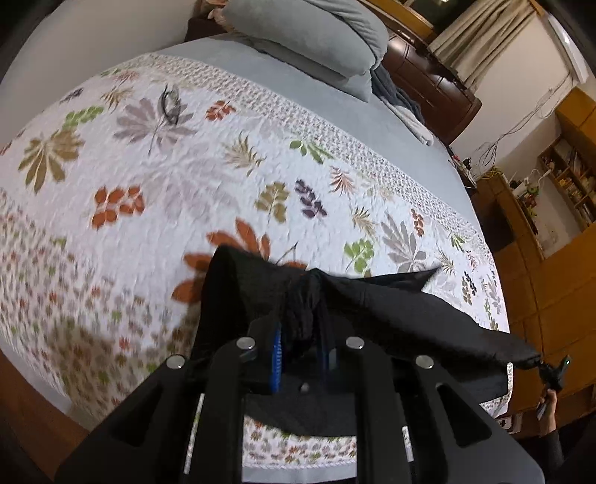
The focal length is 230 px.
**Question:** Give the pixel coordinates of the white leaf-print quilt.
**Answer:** (167, 178)

